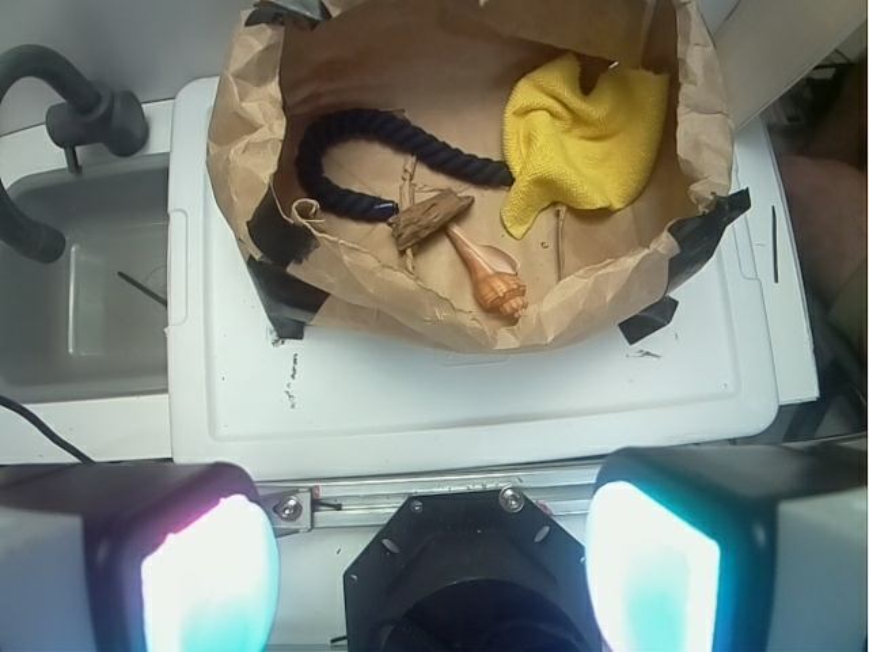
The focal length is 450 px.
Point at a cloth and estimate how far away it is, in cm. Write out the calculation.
Position in the image: (580, 150)
Opposite edges: (504, 144), (658, 149)
Size in pixels = √((658 - 504)² + (149 - 144)²) = 154 px
Actual size ≈ 9.6 cm
Distance from the camera = focal length · actual size / size in pixels = 450 · 9.6 / 154 = 28.1 cm
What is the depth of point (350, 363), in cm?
30.1
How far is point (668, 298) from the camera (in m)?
0.296
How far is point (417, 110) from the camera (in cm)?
31.1
